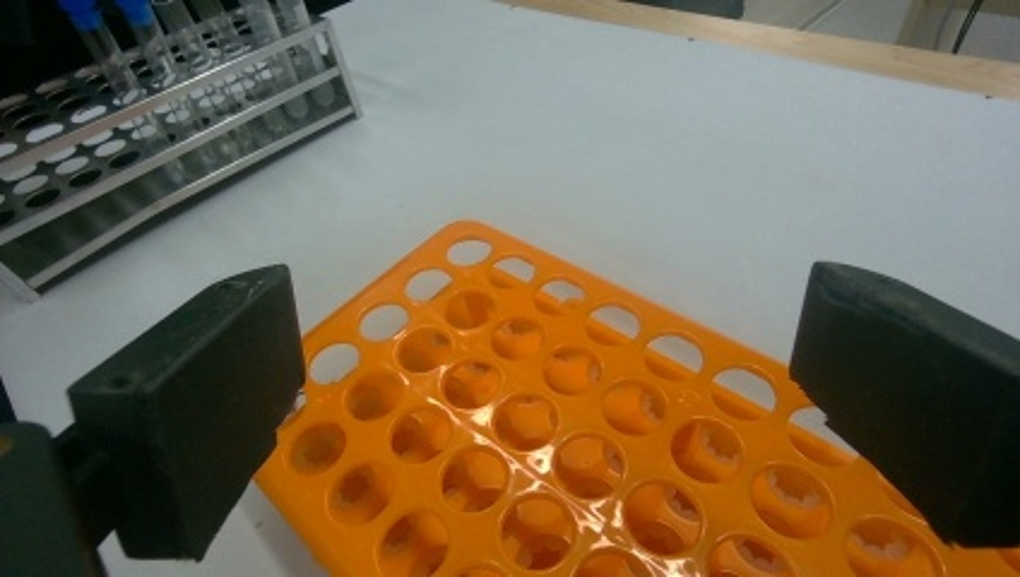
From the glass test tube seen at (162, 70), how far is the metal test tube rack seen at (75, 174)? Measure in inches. 3.2 in.
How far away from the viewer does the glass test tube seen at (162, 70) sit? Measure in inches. 12.4 in.
